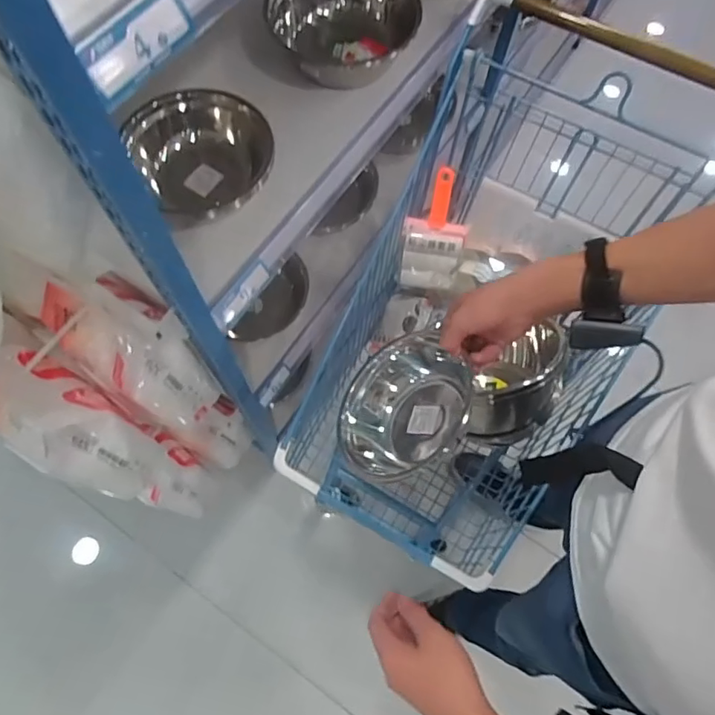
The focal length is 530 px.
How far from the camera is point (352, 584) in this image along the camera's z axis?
1.318m

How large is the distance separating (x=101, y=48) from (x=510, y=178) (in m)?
0.735

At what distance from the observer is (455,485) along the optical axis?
102.8cm

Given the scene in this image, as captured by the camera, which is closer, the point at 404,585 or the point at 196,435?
the point at 196,435

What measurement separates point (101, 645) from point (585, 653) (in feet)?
6.713

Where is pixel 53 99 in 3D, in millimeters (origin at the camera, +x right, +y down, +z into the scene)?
(-185, -157, 326)

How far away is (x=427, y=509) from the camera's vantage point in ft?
3.247

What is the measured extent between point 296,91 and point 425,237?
0.313 meters

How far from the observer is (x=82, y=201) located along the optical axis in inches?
16.49

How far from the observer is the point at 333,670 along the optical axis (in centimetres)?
125.9

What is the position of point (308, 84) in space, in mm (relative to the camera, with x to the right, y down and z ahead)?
(-76, -418, 817)

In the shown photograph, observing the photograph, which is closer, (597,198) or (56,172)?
(56,172)

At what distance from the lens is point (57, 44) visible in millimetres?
307

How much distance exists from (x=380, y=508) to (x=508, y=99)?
2.361 feet

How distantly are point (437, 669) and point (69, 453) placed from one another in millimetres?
446

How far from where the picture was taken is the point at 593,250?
530 mm

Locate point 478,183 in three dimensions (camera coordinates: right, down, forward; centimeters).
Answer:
(21.7, -31.3, 96.1)

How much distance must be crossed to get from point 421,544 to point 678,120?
77.6 cm

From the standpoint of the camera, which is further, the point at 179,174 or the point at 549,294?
the point at 179,174

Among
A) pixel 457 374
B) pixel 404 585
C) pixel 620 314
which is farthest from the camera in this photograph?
pixel 404 585

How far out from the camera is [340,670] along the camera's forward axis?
1.256 metres

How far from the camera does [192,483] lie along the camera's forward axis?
3.223ft

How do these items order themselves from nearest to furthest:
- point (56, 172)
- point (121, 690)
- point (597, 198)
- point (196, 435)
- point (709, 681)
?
point (709, 681) < point (56, 172) < point (597, 198) < point (196, 435) < point (121, 690)
